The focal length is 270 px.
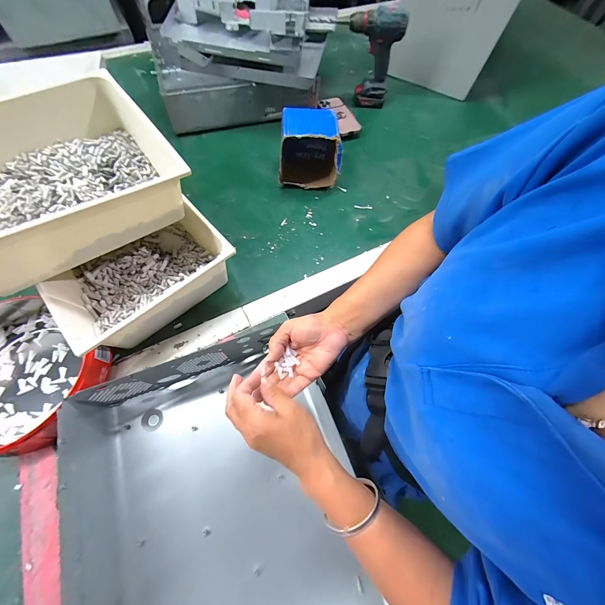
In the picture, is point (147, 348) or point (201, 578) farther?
point (147, 348)

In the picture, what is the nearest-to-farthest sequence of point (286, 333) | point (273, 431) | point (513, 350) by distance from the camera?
point (513, 350)
point (273, 431)
point (286, 333)

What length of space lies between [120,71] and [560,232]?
1.107 m

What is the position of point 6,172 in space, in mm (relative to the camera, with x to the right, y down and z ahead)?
(-500, -219, 450)

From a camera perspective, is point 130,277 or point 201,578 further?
point 130,277

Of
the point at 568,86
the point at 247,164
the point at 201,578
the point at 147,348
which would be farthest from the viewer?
the point at 568,86

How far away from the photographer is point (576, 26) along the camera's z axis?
864 millimetres

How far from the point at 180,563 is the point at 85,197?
59.1cm

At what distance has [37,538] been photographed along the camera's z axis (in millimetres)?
360

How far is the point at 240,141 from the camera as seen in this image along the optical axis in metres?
0.726

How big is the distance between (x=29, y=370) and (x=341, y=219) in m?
0.673

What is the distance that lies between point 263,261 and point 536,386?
1.683ft

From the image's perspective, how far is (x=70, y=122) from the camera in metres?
0.479

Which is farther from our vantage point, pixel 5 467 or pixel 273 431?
pixel 5 467

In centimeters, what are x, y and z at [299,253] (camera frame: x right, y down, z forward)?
(-0.8, -11.1, 61.0)

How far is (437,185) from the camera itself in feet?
2.318

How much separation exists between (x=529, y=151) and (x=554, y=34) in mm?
1199

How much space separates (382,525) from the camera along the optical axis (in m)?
0.251

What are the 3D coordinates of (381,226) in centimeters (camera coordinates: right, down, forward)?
(19.1, -18.4, 64.4)

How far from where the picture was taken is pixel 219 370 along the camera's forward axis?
1.573 ft

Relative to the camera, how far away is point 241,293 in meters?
0.561

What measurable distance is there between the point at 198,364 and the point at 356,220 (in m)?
0.476

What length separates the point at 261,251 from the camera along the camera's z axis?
0.603m
